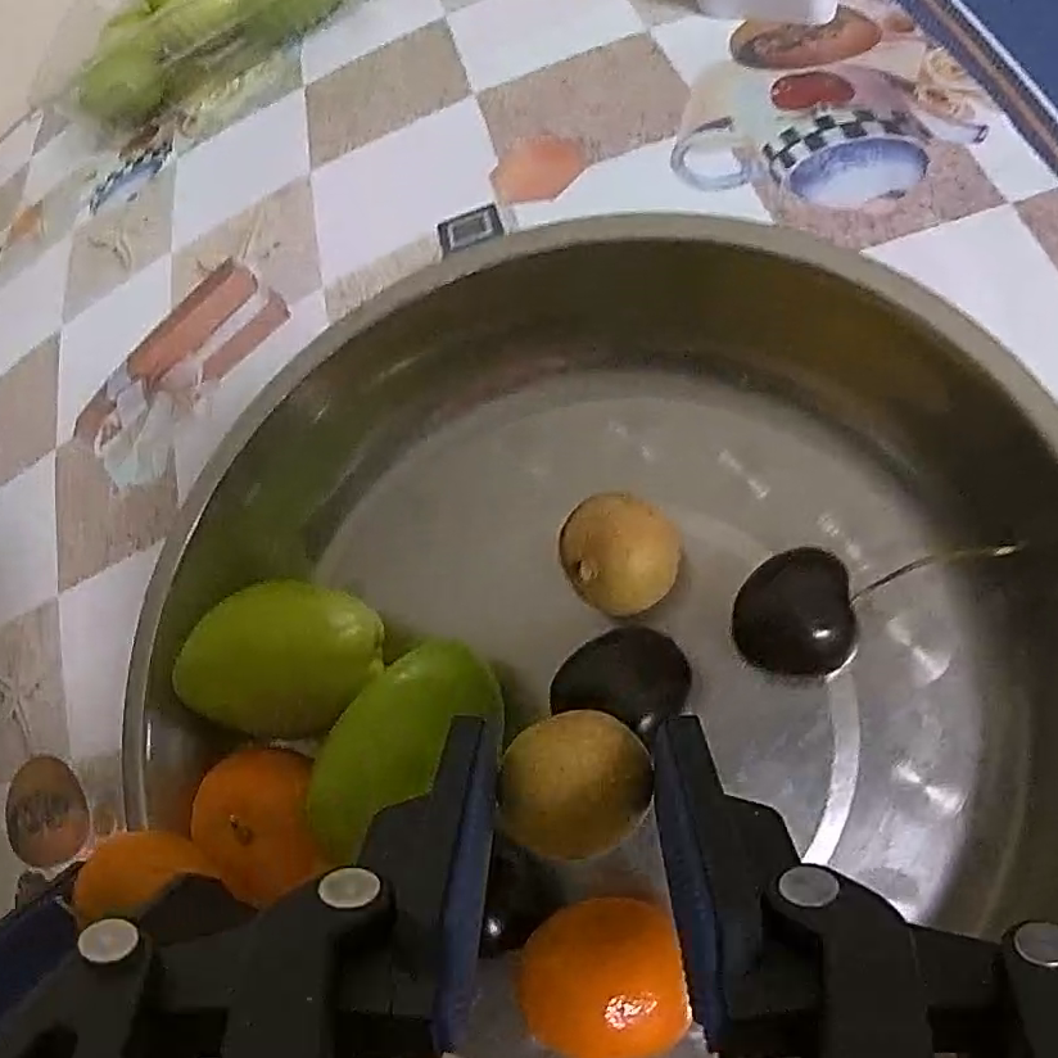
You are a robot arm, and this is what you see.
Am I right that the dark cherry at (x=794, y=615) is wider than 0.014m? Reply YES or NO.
YES
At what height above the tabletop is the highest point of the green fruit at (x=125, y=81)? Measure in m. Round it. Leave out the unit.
0.05
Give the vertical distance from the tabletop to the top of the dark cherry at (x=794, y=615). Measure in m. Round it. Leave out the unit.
0.02
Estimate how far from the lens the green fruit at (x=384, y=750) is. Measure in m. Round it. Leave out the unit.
0.15
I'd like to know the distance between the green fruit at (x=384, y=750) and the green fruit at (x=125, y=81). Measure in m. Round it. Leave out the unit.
0.33
